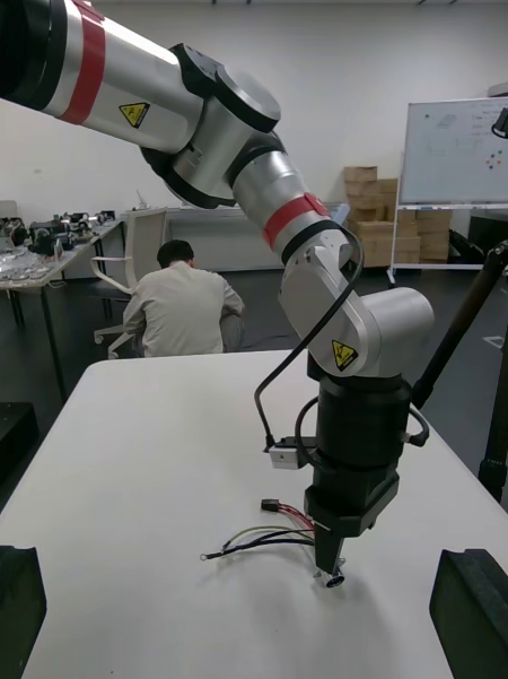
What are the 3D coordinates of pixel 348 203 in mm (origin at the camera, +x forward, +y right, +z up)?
(4879, 1025, 1476)

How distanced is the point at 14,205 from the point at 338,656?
15.472 feet

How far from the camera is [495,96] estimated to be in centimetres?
465.8

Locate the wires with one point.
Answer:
(256, 537)

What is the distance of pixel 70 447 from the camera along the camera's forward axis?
79.0 centimetres

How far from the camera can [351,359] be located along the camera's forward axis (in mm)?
368

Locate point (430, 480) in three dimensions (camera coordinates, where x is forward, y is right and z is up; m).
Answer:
(0.692, 0.276, -0.221)

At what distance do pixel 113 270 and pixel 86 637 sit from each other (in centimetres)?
272.7

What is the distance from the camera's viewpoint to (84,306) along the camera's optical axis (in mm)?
3958

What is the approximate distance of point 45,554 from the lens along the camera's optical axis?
565mm

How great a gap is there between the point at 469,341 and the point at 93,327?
2908mm

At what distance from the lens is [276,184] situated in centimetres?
42.4

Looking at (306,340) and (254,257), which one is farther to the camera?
(254,257)

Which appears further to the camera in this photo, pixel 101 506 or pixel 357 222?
pixel 357 222

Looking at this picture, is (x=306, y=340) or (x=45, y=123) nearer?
(x=306, y=340)

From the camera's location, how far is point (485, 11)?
14.685 feet

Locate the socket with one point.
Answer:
[333,576]

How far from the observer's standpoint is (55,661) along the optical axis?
43.7cm

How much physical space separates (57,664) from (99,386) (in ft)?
2.12
